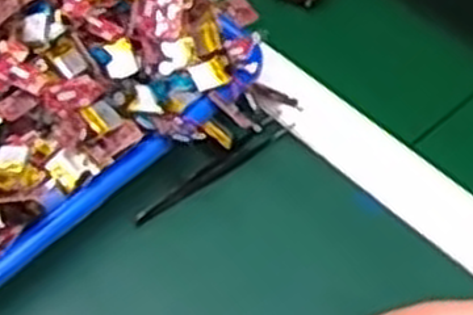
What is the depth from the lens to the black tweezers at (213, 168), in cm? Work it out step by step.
Opposite edges: (135, 223), (281, 124)
True size across the line of sight: about 10.5 cm
Apparent size = sqrt((281 - 135)^2 + (223 - 124)^2) = 176 px
Focal length: about 1010 px
Distance = focal length * true size / apparent size = 1010 * 10.5 / 176 = 60.3 cm
